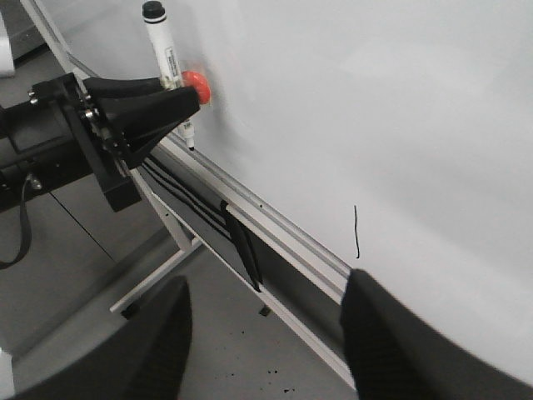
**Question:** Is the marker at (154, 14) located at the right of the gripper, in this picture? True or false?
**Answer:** False.

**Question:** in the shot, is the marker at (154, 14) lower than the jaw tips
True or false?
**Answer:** False.

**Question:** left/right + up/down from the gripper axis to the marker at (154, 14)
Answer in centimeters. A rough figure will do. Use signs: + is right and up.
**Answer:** [-7, 8]

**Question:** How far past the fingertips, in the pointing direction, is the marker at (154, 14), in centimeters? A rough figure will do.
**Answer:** 18

